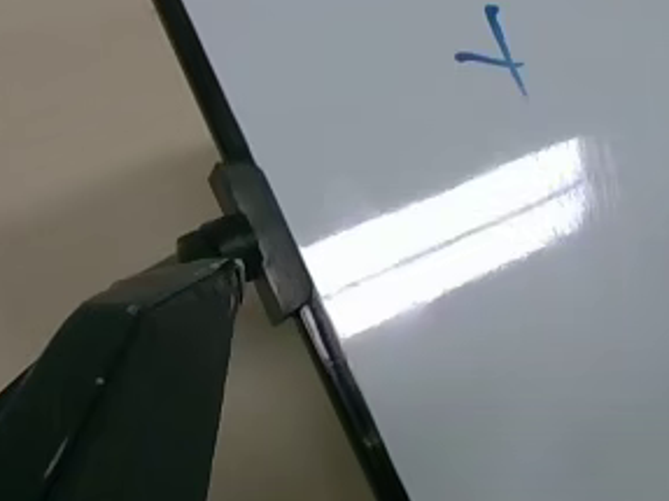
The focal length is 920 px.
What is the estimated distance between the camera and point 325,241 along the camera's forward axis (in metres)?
0.191

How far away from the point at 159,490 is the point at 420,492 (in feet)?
0.353

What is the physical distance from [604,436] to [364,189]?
0.075m

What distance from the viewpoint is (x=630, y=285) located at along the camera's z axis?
8.24 inches

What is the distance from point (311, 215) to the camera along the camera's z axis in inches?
7.53

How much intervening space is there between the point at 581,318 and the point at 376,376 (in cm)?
5.1

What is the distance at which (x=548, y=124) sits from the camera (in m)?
0.215

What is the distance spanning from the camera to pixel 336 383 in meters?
0.183

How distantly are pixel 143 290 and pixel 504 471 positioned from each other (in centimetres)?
11.9

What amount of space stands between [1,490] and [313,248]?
12.7 centimetres

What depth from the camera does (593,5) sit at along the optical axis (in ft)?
0.755

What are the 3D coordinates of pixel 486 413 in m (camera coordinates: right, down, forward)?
(0.032, 0.034, 0.190)

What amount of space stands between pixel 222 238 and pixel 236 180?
1.2 centimetres

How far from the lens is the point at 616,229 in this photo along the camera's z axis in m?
0.212

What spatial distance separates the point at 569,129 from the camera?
217mm

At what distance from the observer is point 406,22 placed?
21.1 cm

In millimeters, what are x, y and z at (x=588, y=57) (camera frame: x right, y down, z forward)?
(64, -49, 225)

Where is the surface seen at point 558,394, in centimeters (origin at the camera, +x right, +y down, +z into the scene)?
(4.8, 3.1, 19.6)
